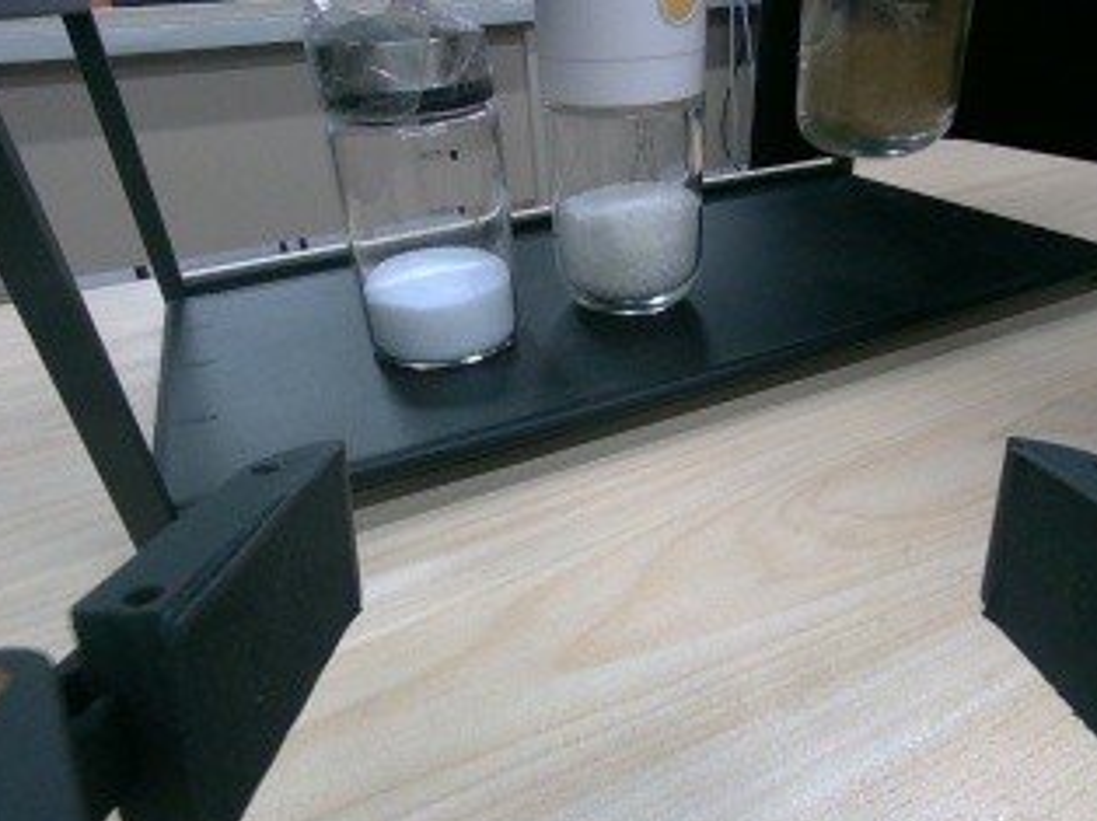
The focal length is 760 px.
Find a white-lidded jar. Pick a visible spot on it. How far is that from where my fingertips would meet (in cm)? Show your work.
Where the fingertips would meet: at (676, 463), depth ≈ 11.2 cm
White-lidded jar: at (620, 50), depth ≈ 24.3 cm
Ahead = object depth - fingertip depth = 24.3 - 11.2 = 13.1 cm
Right of the fingertips ≈ -0.5 cm
Down from the fingertips ≈ -12.5 cm
Straight-line distance = √(ahead² + right² + down²) = √(13.1² + (-0.5)² + (-12.5)²) = 18.1 cm
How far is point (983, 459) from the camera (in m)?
0.228
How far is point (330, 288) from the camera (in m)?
0.346
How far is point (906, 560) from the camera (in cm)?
19.2
